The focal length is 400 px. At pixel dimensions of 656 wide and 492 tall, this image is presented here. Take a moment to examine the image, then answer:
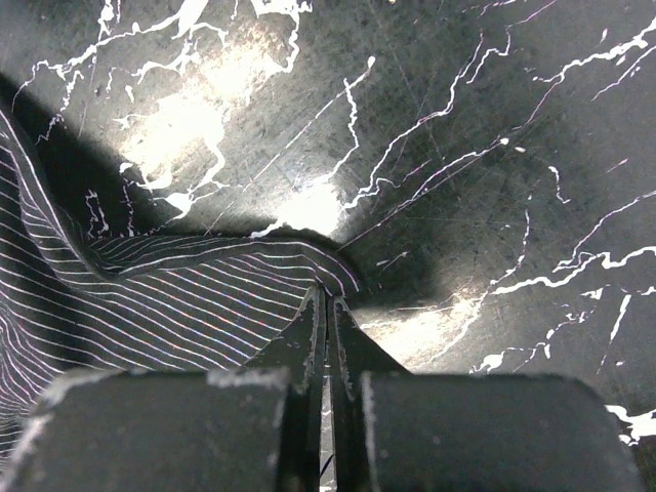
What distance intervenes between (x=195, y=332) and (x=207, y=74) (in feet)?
0.327

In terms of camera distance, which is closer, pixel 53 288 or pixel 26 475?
pixel 26 475

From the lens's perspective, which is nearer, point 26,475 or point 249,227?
point 26,475

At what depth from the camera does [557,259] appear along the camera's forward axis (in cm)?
13.3

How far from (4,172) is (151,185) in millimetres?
61

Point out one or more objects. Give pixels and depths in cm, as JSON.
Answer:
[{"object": "underwear", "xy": [155, 297], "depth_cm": 16.3}]

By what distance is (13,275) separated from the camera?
0.162 metres

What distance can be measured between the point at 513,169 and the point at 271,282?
0.304 feet

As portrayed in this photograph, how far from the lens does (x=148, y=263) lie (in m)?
0.157

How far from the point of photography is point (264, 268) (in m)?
0.151

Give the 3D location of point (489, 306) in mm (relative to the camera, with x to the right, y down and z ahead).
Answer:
(56, 20, 142)

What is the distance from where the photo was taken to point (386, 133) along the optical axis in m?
0.129

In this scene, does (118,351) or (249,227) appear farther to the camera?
(118,351)

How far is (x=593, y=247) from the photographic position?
0.129 metres

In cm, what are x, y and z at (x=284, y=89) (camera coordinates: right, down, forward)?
(-1.5, -5.2, 12.9)

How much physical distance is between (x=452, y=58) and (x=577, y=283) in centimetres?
8.4

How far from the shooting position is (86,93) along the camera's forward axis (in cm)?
14.1

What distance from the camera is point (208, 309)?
6.35 inches
